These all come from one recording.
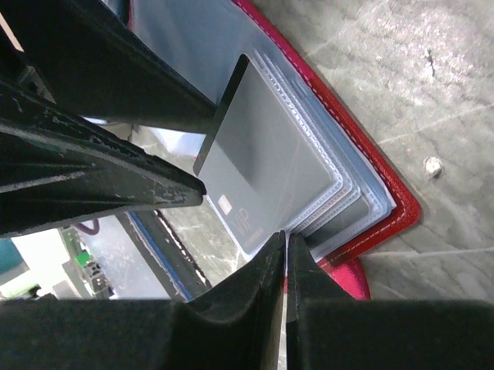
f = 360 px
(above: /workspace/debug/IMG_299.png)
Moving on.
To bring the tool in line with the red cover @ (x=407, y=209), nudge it right.
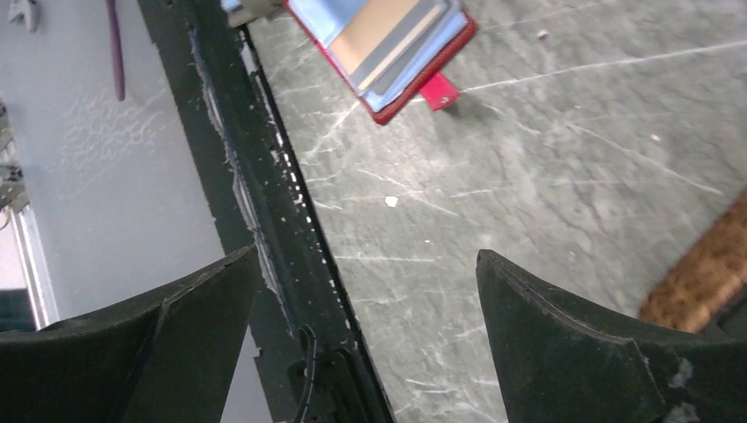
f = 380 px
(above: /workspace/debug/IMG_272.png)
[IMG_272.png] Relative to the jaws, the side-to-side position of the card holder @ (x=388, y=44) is 0.01 meters to the right.
